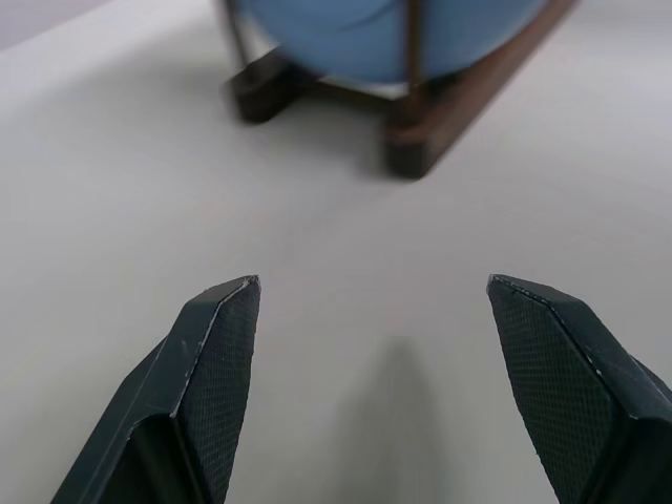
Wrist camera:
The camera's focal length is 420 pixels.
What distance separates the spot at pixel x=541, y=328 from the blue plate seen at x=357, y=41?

0.125 metres

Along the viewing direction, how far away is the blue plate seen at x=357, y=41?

0.154 metres

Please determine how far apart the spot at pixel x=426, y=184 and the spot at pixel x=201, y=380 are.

0.131 metres

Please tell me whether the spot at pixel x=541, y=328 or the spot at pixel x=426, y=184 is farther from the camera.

the spot at pixel x=426, y=184

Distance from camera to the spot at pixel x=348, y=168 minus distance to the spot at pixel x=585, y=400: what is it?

0.119 metres

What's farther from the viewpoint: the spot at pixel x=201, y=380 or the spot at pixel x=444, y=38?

the spot at pixel x=444, y=38

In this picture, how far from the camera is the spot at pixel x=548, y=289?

0.087 metres

